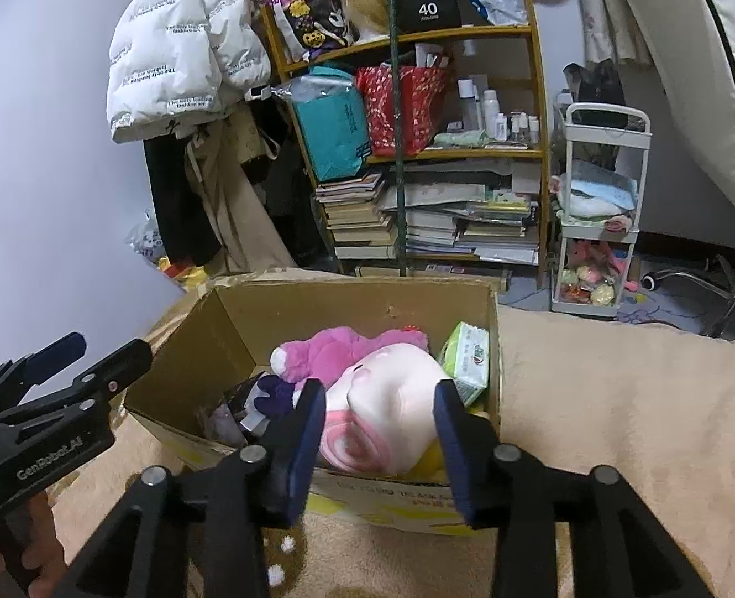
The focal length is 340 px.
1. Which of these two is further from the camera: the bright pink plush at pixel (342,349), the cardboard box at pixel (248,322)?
the cardboard box
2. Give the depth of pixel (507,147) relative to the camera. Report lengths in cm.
approximately 76 cm
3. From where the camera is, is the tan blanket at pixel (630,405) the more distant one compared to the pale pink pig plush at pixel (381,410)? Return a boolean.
true
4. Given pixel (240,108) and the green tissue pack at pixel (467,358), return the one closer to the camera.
the green tissue pack at pixel (467,358)
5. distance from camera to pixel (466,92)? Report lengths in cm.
approximately 76 cm
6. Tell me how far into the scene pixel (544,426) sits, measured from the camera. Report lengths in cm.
approximately 24 cm
